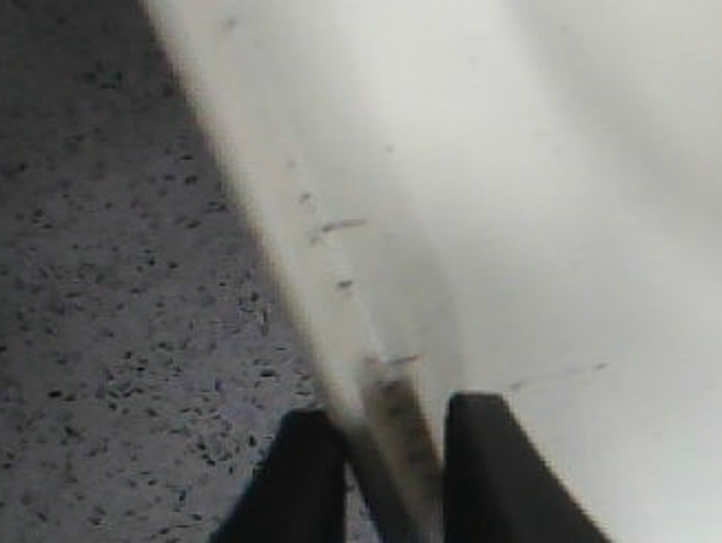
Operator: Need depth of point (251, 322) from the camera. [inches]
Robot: roughly 10.9 in
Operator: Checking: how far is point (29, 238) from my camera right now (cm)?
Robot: roughly 27.3 cm
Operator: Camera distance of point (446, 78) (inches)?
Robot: roughly 5.1 in
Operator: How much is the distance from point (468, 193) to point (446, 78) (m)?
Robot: roughly 0.014 m
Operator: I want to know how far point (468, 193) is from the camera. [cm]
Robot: roughly 13.3 cm
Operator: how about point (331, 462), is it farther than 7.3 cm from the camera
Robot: yes
